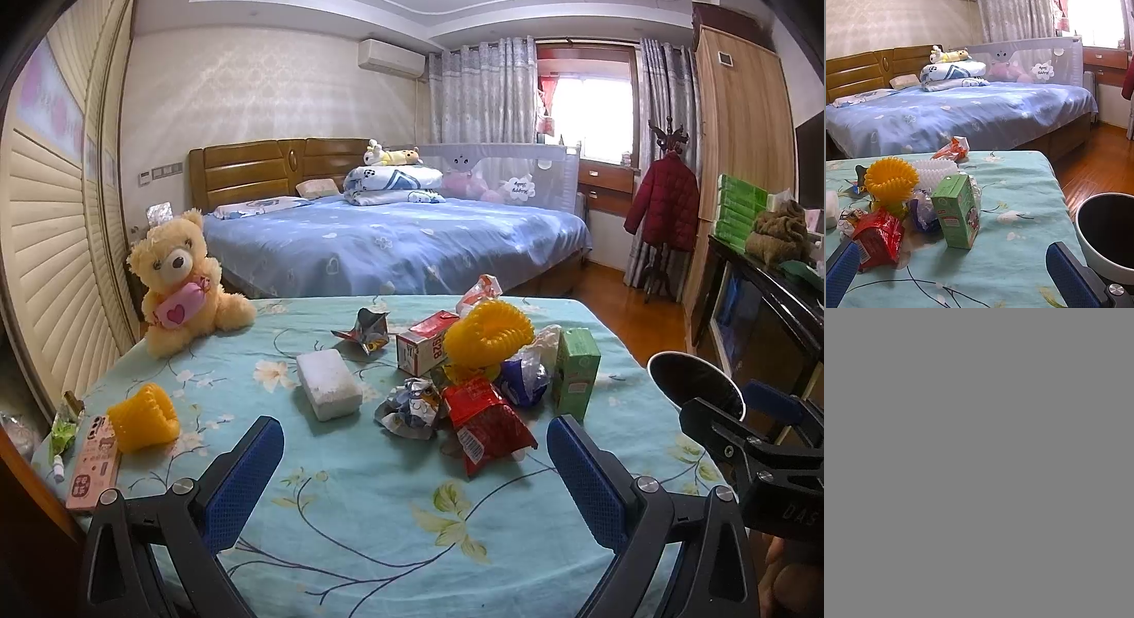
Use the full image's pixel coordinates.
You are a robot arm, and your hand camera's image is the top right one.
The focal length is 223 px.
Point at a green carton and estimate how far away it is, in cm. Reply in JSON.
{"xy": [957, 211], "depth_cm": 25.0}
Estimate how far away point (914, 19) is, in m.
2.37
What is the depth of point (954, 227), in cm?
26.2
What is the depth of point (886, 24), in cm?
218.1
